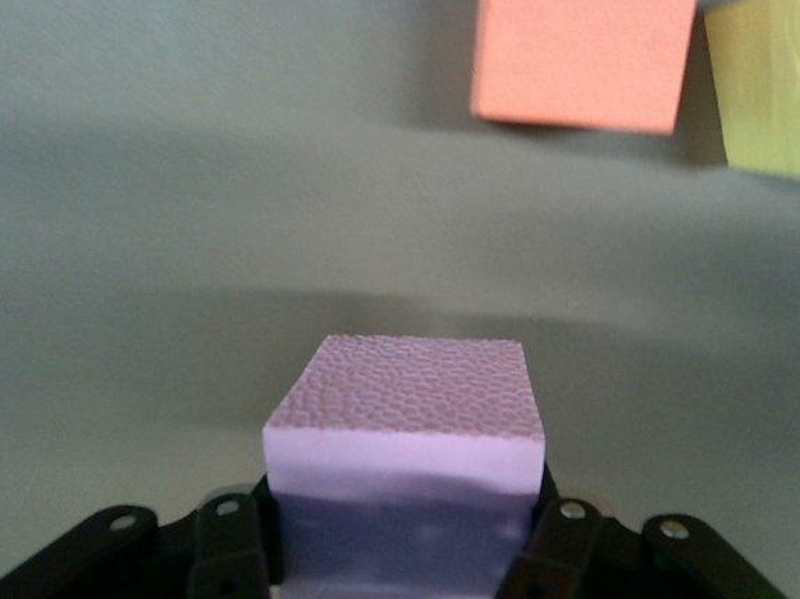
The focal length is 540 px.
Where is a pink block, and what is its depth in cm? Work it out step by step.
Location: (404, 445)
Opposite edges: (267, 466), (543, 466)
Size in the image = 543 - 267 = 276 px
Real size ≈ 5.9 cm
Distance from the camera = focal length * real size / size in the image = 540 * 5.9 / 276 = 11.5 cm
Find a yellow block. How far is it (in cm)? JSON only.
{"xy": [799, 46], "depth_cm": 16.6}
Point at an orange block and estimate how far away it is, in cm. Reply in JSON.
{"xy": [586, 22], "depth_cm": 15.3}
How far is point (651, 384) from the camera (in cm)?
25.5
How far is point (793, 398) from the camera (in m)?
0.259
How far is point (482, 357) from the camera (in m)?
0.152
